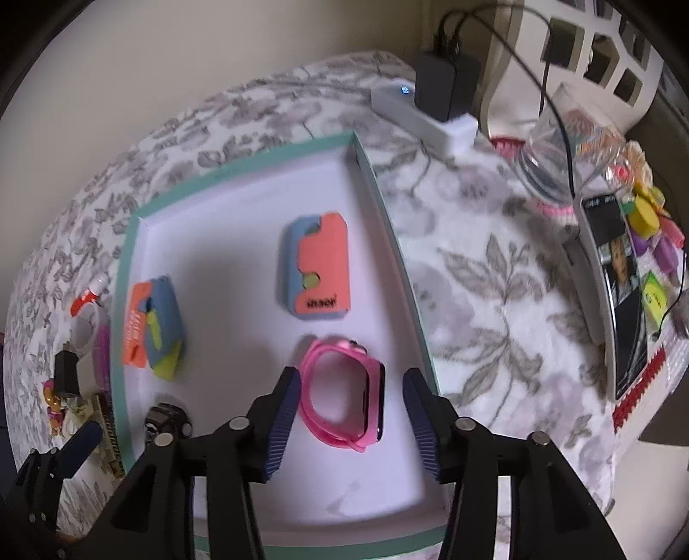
The camera sees the surface at column 301, row 339 at a depth of 0.165 m.
The camera is separated from the surface at column 333, row 194 by 0.199 m.
The surface at column 313, row 518 lies at roughly 0.129 m from the camera.
